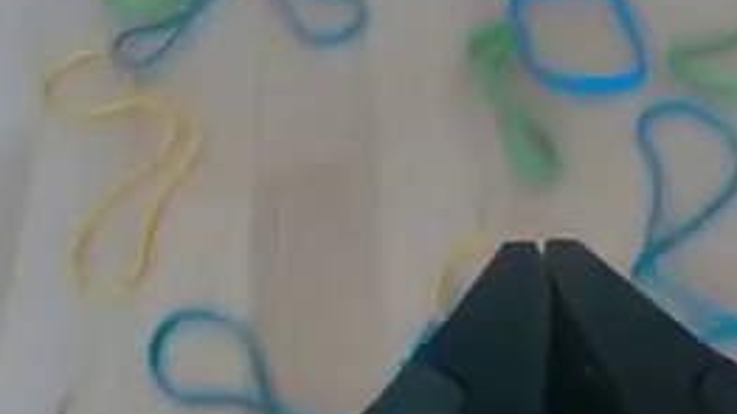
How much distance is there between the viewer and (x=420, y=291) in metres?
0.308

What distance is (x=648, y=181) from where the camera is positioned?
1.009ft

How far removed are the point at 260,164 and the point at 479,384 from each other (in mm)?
288

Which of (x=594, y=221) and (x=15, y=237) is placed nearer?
(x=594, y=221)

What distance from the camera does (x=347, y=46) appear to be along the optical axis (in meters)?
0.377

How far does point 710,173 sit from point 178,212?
193 mm

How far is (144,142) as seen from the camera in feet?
1.227

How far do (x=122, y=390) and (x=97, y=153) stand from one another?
107 millimetres

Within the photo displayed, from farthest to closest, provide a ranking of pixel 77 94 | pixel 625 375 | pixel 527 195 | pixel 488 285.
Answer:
pixel 77 94 → pixel 527 195 → pixel 488 285 → pixel 625 375

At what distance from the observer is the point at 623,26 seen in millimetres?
347

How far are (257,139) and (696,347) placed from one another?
0.295m

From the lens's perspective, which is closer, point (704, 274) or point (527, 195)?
point (704, 274)

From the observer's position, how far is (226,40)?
39.5cm

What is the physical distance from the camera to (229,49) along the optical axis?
39.2 centimetres

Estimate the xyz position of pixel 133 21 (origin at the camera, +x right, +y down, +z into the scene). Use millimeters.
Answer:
(-105, -84, 416)

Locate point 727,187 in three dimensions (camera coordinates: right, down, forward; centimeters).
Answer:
(12.1, -0.7, 29.9)

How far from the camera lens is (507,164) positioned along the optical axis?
0.325 meters
